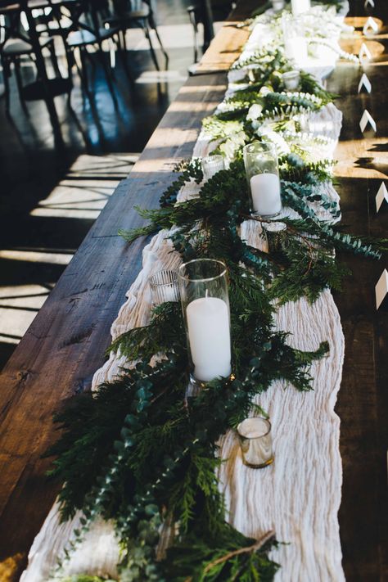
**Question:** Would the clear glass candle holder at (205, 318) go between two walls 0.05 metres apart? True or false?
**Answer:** False.

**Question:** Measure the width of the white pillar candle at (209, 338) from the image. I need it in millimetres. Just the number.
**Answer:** 69

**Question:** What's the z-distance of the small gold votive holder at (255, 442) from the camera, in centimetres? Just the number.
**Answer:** 156.7

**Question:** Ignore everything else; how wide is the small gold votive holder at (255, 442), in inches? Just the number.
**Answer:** 2.0

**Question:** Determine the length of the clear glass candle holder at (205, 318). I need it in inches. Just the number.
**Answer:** 8.3

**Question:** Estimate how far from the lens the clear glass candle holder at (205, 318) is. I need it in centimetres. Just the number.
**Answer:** 167.5

